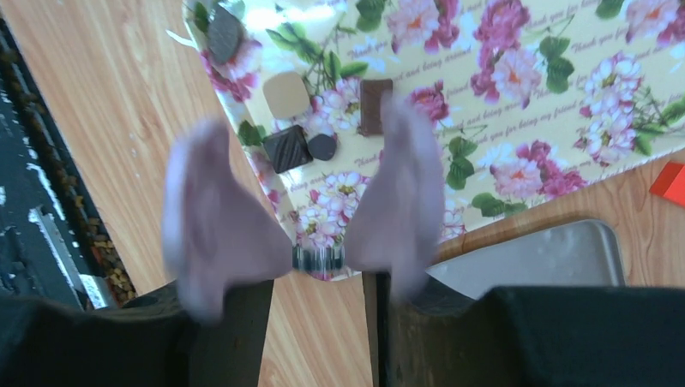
The surface at <159, 119> — depth? Answer in a sentence. Answer: The picture puts the surface at <159, 119> at a depth of 24.6 cm.
Between the surface at <321, 348> and the surface at <247, 302>, how far is it? Answer in a sentence. Answer: In the real scene, the surface at <247, 302> and the surface at <321, 348> are separated by 21.0 cm, point to point.
Need to know the nearer one: the surface at <247, 302> or the surface at <152, 310>. Answer in a sentence. Answer: Comparing how far the surface at <247, 302> and the surface at <152, 310> are from the camera, the nearer is the surface at <152, 310>.
Report the point-to-point distance between the surface at <159, 119> and the surface at <445, 121>. Answer in a sentence. Answer: The segment joining the surface at <159, 119> and the surface at <445, 121> has a length of 19.4 cm.
Find the depth of the surface at <298, 174>. Answer in a sentence. Answer: Looking through the camera, the surface at <298, 174> is about 25.4 cm away.
What's the range from the camera to the surface at <321, 348>? Tell me briefly. Answer: The surface at <321, 348> sits 29.3 cm from the camera.
Camera distance of the surface at <477, 241>? Answer in a sentence. Answer: The surface at <477, 241> lies at roughly 27.4 cm from the camera.
What's the distance to the surface at <445, 121> from the camera position? Tell me briefly. Answer: The depth of the surface at <445, 121> is 24.5 cm.
